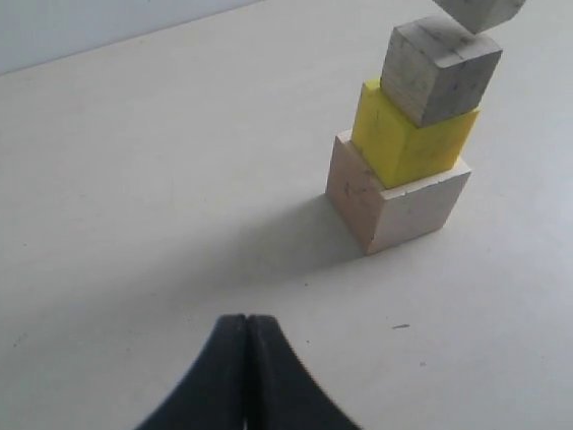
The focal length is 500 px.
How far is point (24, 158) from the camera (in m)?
0.527
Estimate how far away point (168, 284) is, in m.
0.434
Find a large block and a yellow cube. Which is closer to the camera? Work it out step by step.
Large block: pixel (438, 66), depth ≈ 30.5 cm
Yellow cube: pixel (404, 152), depth ≈ 35.9 cm
Compare the depths: 30.5 < 35.9
Closer: large block
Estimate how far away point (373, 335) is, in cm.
40.2
